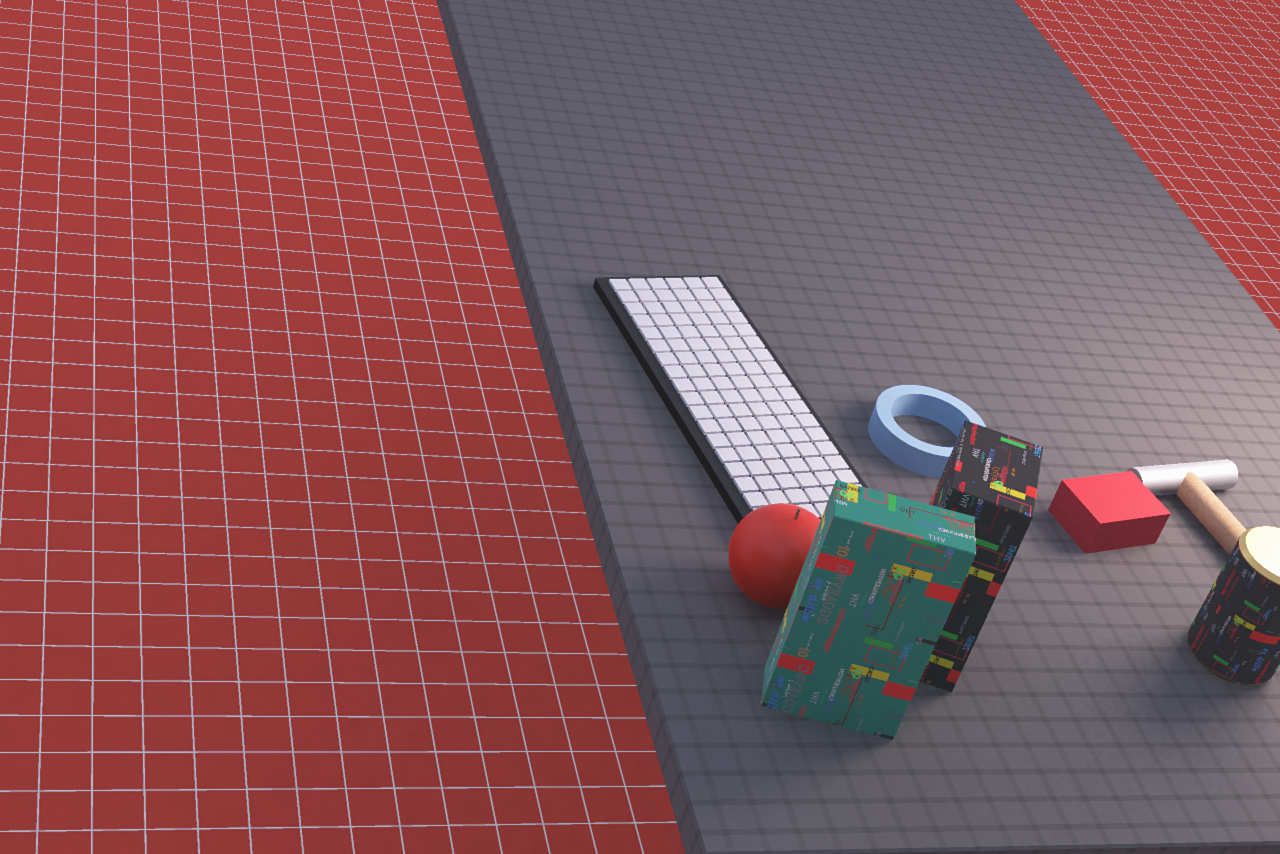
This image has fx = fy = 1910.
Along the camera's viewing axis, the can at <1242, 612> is 1.48 m out.
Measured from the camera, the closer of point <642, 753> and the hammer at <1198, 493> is the hammer at <1198, 493>.
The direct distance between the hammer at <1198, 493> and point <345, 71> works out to 2.41 m.
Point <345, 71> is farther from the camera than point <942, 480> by 2.29 m.
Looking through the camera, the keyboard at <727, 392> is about 1.65 m away.
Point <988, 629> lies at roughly 1.50 m from the camera.
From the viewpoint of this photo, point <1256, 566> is 1.46 m away.
